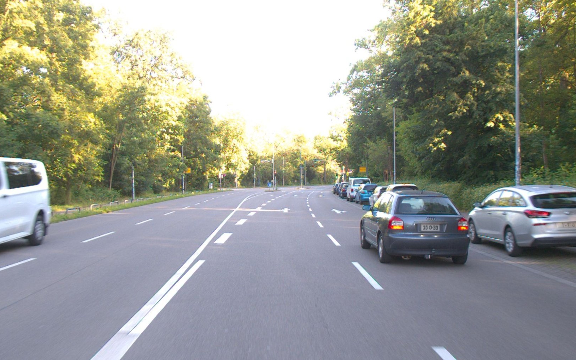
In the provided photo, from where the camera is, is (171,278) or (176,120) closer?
(171,278)

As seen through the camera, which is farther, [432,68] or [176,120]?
[176,120]

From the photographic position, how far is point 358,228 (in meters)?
19.4

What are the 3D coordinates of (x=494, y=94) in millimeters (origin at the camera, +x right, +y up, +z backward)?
(10715, 4249, -29682)

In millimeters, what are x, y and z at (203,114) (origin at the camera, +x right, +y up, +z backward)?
(-11842, 8733, -79534)

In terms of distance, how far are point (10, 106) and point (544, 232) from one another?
75.4ft

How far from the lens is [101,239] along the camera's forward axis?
582 inches

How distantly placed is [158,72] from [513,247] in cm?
6149

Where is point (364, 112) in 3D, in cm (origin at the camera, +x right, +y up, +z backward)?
(975, 822, -7258)

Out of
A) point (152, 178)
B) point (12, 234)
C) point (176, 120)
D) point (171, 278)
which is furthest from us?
point (176, 120)

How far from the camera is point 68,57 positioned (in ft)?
94.3

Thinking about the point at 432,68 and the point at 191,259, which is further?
the point at 432,68

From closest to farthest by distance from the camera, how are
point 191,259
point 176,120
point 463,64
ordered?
point 191,259 < point 463,64 < point 176,120

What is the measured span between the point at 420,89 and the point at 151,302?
22.8 metres

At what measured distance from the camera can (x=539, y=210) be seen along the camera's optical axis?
1179cm

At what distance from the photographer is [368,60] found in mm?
62584

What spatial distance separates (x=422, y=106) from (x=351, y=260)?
20.4m

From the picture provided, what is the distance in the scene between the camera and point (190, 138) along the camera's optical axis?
7855cm

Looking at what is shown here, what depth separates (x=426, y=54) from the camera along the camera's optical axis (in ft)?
97.5

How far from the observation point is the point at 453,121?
3094 cm

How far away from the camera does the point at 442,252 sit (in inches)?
398

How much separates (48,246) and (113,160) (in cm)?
3482

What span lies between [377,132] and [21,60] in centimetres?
5266
